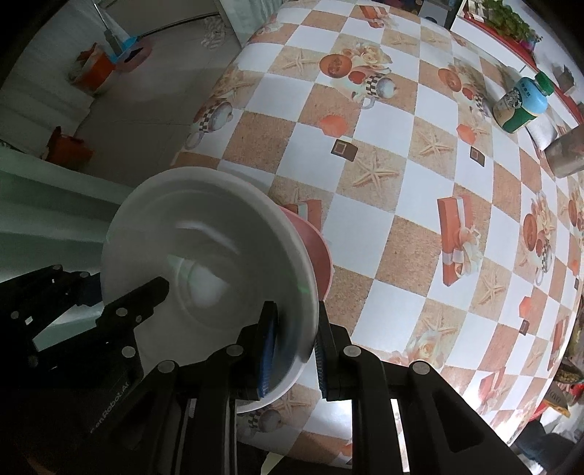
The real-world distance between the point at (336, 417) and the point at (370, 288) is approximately 15.3 cm.
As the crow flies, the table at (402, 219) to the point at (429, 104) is 16.1 cm.
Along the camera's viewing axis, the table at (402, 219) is 19.7 cm out.
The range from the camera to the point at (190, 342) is 14.1 cm.
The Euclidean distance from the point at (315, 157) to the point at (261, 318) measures 16.7 cm.
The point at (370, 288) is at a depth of 19.9 cm.
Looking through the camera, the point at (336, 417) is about 19.7 cm away.
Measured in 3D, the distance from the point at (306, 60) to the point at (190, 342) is 32.7 cm.
